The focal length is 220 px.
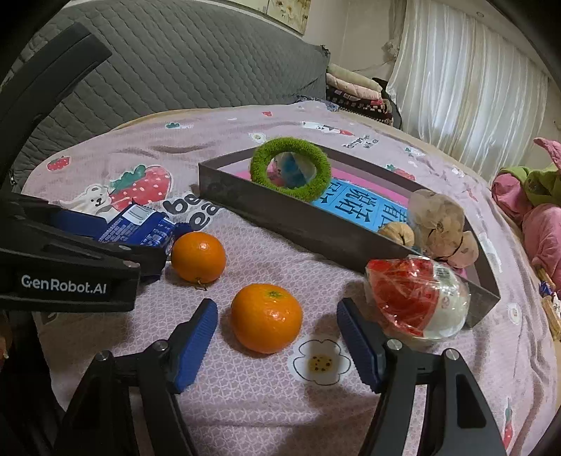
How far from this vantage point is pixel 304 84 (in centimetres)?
120.0

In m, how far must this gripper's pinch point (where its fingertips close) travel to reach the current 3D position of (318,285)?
0.03

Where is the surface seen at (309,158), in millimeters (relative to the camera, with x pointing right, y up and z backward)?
(30, 84, -196)

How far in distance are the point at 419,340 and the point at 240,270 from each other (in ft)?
0.40

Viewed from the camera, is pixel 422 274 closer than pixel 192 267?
Yes

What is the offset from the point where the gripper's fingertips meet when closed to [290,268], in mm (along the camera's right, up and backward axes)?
(8, 20, -23)

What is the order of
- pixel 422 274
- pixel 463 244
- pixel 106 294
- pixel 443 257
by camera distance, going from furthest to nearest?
pixel 443 257, pixel 463 244, pixel 422 274, pixel 106 294

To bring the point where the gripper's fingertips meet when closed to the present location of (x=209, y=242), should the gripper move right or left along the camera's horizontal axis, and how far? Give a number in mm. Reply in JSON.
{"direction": "left", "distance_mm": 45}

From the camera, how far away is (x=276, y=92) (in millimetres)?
1018

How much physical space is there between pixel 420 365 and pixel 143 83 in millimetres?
849

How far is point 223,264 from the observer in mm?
137

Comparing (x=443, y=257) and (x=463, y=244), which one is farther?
(x=443, y=257)

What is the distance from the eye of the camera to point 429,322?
3.43 inches

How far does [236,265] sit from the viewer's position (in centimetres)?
15.1

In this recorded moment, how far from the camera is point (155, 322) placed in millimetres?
106

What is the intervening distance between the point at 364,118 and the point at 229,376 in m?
1.71

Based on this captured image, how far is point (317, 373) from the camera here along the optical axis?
101 mm

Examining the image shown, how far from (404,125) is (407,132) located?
9.5 cm

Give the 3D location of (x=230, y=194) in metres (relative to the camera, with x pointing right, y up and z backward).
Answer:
(-0.043, 0.046, -0.186)

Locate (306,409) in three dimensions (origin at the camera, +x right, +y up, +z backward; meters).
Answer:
(0.014, -0.081, -0.083)

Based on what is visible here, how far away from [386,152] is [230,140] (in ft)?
1.41

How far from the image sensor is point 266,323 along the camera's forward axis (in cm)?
9.9

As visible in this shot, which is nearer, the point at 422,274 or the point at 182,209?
the point at 422,274

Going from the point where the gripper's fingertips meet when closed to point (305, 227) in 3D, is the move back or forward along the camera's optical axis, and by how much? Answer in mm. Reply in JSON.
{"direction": "forward", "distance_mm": 34}

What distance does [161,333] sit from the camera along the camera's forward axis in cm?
10.2

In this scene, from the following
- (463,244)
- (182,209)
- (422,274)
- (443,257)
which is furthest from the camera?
(182,209)

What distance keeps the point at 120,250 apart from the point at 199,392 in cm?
8.0
